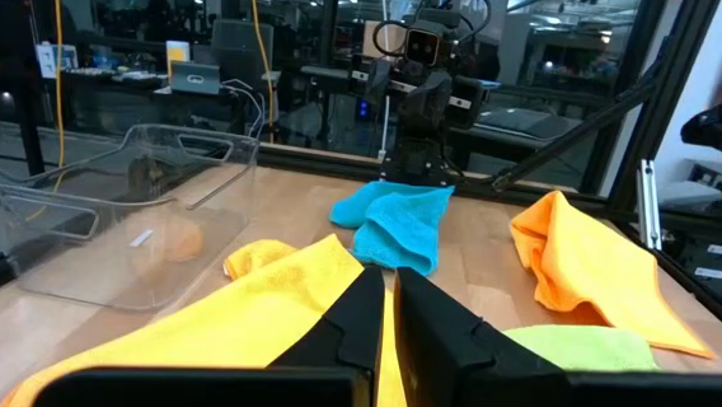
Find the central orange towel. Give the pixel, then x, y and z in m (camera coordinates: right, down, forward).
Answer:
[259, 302], at (-0.089, 0.087, 0.359)

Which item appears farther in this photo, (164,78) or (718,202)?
(164,78)

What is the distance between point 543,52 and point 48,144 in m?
3.34

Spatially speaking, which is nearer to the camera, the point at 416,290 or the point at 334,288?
the point at 416,290

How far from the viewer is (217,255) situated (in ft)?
1.45

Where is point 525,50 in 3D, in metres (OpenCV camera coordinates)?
(1.022, -0.952, 2.595)

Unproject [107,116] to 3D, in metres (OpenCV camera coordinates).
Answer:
(-1.777, -0.610, 2.837)

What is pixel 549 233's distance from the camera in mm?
502

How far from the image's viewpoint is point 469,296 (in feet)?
1.43

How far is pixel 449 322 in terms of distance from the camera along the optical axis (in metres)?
0.07

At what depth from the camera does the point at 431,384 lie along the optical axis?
70mm

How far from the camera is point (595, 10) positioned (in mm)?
2432

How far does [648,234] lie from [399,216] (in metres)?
0.41

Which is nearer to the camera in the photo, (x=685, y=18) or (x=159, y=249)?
(x=159, y=249)

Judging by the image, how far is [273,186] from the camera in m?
0.68

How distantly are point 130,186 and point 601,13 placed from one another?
108.91 inches

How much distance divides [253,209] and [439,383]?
53.5cm

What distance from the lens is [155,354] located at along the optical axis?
293 mm
